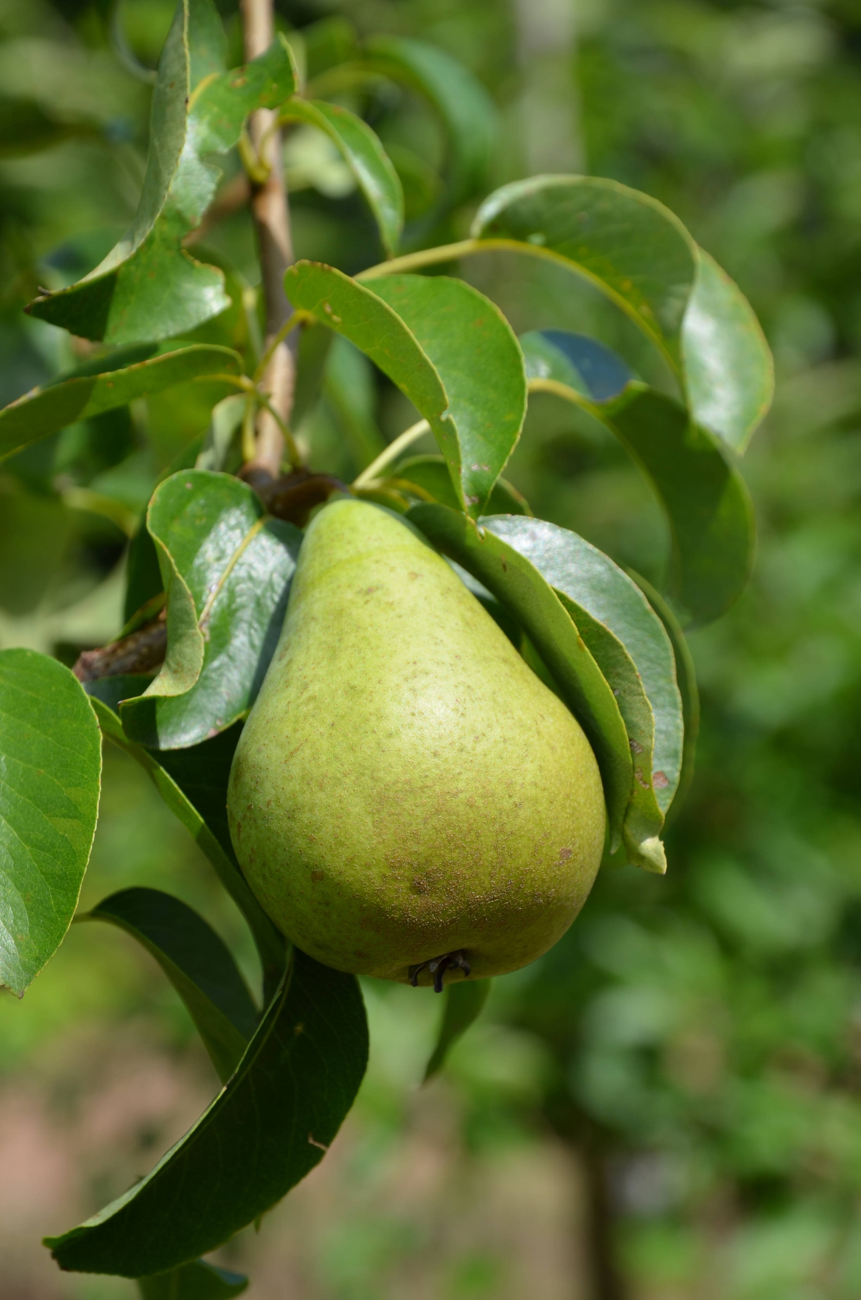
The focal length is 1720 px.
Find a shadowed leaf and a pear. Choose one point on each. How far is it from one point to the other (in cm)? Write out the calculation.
Shadowed leaf: at (241, 1136), depth ≈ 32.2 cm
Pear: at (407, 769), depth ≈ 29.3 cm
Difference in the image plane ≈ 7.8 cm
Depth difference = 32.2 - 29.3 = 2.9 cm
Total distance = √(difference in the image plane² + depth difference²) = √(7.8² + 2.9²) = 8.3 cm
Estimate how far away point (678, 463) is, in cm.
39.6
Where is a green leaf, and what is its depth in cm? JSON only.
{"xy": [619, 663], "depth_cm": 31.2}
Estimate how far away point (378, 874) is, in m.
0.290
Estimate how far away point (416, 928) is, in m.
0.295
